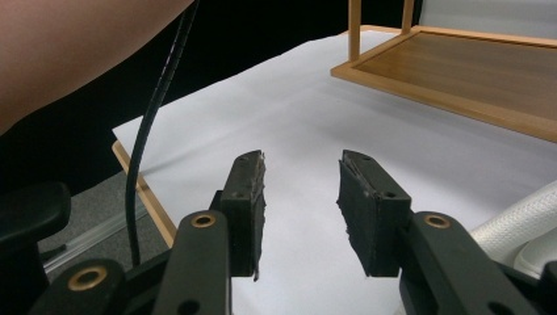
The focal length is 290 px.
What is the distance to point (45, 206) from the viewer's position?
1.054 feet

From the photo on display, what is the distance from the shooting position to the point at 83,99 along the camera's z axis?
1.010 metres

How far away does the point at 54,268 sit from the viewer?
1.060 meters

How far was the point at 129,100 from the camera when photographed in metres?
1.094

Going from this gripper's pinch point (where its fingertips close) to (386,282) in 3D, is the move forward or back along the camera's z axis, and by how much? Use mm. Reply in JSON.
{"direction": "forward", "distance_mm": 77}

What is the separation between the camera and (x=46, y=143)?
3.318 feet

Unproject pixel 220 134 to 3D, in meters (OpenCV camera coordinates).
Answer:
(-0.074, -0.029, 0.365)

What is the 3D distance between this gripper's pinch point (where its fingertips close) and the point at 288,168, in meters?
0.181

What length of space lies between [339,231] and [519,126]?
0.686 ft

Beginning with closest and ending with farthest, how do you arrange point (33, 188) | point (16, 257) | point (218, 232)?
point (218, 232)
point (16, 257)
point (33, 188)

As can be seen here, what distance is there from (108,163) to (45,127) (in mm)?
247

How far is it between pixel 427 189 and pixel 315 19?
4.345 ft

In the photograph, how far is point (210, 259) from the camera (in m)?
0.057

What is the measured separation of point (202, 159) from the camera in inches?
13.03

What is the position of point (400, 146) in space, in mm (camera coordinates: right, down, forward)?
(124, -11, 289)

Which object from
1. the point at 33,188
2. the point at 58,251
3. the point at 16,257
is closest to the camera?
the point at 16,257

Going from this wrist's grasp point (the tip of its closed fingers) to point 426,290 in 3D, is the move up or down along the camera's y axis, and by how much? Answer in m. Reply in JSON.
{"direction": "down", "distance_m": 0.023}

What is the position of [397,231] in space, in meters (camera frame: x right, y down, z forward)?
(0.031, 0.019, 0.074)

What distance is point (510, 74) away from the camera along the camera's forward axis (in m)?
0.350

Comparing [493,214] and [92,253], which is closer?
[493,214]

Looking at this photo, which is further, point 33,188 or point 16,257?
point 33,188

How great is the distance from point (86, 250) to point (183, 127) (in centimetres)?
102.9

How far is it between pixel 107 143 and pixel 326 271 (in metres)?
1.173

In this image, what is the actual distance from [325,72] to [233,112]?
16.1 cm

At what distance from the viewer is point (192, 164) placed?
0.327m

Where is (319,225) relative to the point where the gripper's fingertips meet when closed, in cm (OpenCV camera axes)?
(2.5, 4.9, 12.1)
